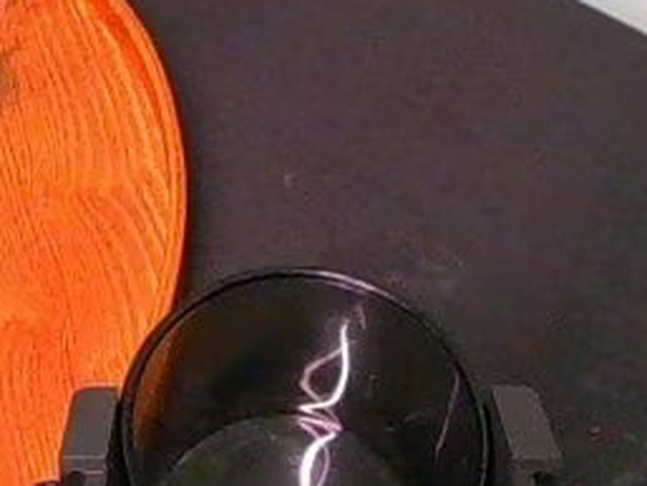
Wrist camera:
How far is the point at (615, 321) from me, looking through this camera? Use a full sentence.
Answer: The estimated depth of the point at (615, 321) from the camera is 26.5 cm.
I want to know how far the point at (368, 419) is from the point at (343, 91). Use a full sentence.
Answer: The 3D distance between the point at (368, 419) and the point at (343, 91) comes to 12.9 cm.
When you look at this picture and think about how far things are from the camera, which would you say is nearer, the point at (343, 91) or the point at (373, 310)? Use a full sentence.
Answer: Between the point at (343, 91) and the point at (373, 310), the one closer to the camera is the point at (373, 310).
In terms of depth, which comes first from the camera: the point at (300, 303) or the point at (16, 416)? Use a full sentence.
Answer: When the point at (300, 303) and the point at (16, 416) are compared by distance to the camera, the closer is the point at (300, 303).
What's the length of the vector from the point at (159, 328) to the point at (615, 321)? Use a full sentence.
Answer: The straight-line distance between the point at (159, 328) and the point at (615, 321) is 13.3 cm.
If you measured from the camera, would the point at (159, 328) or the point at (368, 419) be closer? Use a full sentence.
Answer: Of the point at (159, 328) and the point at (368, 419), the camera is closer to the point at (159, 328).
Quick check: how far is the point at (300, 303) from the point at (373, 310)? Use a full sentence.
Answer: As the crow flies, the point at (300, 303) to the point at (373, 310) is 1.4 cm.
